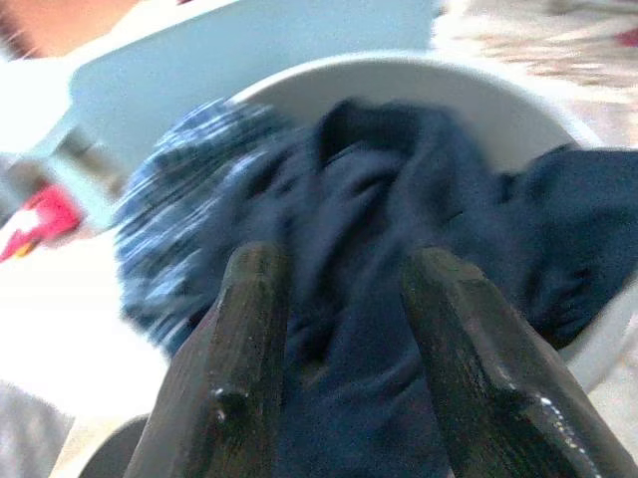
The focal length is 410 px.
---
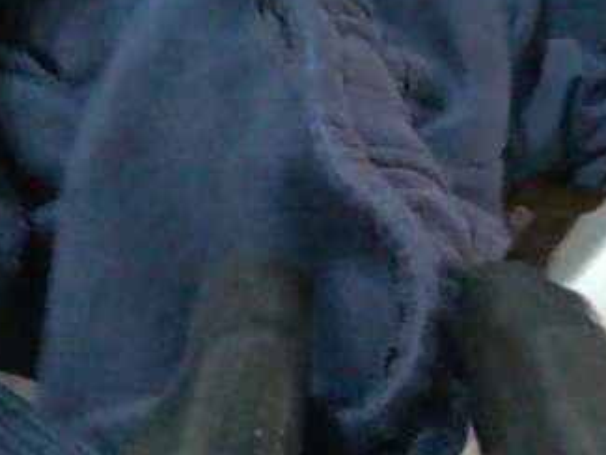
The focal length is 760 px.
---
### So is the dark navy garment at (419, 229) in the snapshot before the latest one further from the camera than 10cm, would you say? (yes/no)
Yes.

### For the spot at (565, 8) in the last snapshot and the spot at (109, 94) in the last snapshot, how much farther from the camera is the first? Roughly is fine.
The spot at (565, 8) in the last snapshot sits 6cm further back.

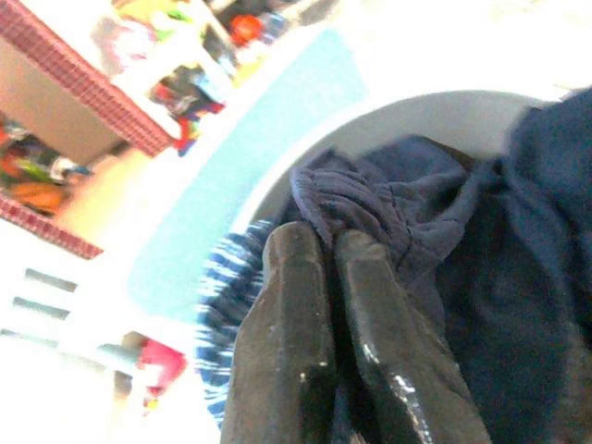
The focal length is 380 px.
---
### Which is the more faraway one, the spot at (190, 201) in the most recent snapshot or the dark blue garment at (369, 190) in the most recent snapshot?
The spot at (190, 201) in the most recent snapshot is further.

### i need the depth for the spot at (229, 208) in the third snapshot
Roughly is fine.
Close to 42cm.

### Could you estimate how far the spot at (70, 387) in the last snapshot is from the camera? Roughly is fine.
Somewhere near 104cm.

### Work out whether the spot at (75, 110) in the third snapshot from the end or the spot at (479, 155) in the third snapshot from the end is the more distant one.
That's the spot at (75, 110) in the third snapshot from the end.

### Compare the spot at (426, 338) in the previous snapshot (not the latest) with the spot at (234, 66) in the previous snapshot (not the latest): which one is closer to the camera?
That would be the spot at (426, 338) in the previous snapshot (not the latest).

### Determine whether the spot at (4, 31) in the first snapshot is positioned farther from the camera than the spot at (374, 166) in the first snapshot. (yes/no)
Yes.

